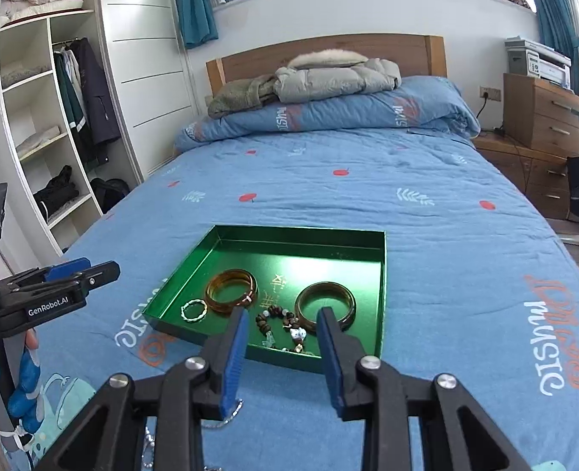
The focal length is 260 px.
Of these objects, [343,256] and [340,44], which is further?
[340,44]

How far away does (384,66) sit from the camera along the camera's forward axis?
1.021 m

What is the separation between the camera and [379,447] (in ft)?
0.145

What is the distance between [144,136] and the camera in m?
1.345

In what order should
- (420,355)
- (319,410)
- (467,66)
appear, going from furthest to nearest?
(467,66) > (420,355) > (319,410)

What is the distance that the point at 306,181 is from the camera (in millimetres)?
658

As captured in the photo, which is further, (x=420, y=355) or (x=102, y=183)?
(x=102, y=183)

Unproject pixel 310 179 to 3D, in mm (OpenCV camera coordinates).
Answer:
(54, -147, 667)

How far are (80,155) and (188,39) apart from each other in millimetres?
1069

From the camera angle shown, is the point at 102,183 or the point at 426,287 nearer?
the point at 426,287

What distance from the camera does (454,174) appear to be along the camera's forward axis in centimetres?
60.7

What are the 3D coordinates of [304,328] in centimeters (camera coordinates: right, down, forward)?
(1.8, 10.8, 28.8)

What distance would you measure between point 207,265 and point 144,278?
0.130 metres

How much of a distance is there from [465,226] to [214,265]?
0.462 metres

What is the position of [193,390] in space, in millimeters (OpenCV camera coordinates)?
(-29, 47, 66)

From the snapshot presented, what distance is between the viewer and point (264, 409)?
0.704 feet

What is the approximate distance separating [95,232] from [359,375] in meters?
0.885

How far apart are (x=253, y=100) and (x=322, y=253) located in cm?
104.7

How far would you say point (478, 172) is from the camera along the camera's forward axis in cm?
60.4

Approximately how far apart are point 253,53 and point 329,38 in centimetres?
50.7

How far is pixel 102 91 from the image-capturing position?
101.0 centimetres

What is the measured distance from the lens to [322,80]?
3.386 ft

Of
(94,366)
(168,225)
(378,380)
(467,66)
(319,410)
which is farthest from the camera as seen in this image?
(467,66)
